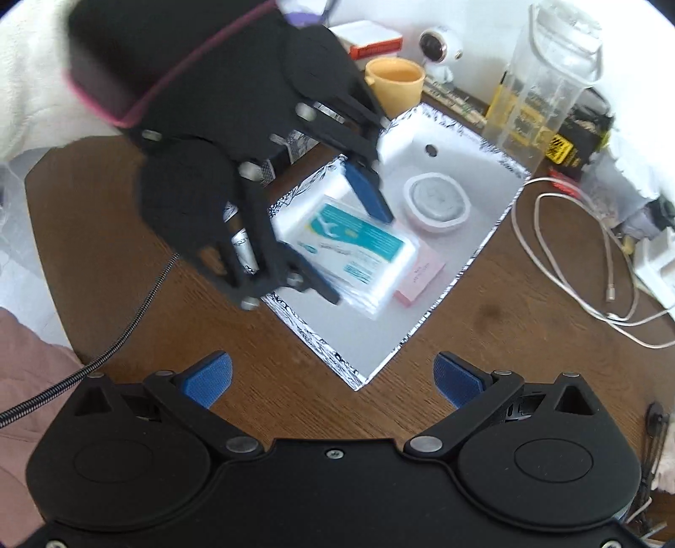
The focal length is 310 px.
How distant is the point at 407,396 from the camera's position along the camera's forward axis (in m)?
0.28

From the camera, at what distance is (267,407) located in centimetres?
27.8

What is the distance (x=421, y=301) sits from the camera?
0.32m

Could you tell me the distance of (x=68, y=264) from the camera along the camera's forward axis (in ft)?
1.14

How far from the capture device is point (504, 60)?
0.39 m

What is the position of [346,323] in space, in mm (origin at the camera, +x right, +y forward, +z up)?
(14, 312, -47)

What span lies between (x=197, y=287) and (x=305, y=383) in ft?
0.52

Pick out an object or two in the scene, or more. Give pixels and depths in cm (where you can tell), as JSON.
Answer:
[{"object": "floss pack", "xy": [356, 253]}, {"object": "yellow cup", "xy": [394, 84], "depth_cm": 38.1}, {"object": "clear plastic jug", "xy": [544, 84]}, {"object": "round white lidded container", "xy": [436, 202], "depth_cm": 33.8}]

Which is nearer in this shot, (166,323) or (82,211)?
(166,323)

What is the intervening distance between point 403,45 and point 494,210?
0.41 metres

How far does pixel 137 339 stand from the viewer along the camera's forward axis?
0.999ft

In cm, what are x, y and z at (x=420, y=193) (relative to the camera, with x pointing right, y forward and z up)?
(10.0, 34.3, 9.5)

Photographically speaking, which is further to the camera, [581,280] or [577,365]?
[581,280]

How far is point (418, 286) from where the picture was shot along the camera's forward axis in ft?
1.01

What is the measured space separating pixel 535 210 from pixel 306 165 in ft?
1.06

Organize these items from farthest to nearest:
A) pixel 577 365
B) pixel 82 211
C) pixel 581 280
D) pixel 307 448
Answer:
1. pixel 82 211
2. pixel 581 280
3. pixel 577 365
4. pixel 307 448

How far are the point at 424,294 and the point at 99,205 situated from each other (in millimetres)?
488

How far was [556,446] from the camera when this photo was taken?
4.5cm
